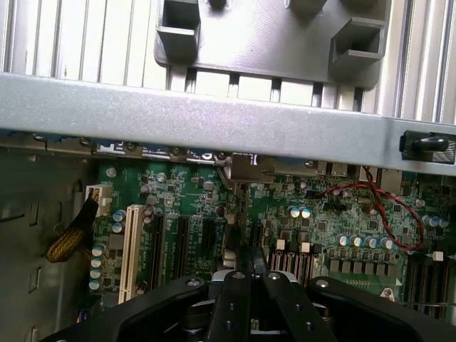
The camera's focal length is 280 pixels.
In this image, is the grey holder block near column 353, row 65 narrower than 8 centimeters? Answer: yes
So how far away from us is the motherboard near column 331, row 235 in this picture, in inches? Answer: It's about 9.6 inches away.
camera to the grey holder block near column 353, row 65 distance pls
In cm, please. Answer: That's 23.7 centimeters.
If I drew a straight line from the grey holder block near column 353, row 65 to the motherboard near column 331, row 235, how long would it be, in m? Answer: I get 0.147 meters.
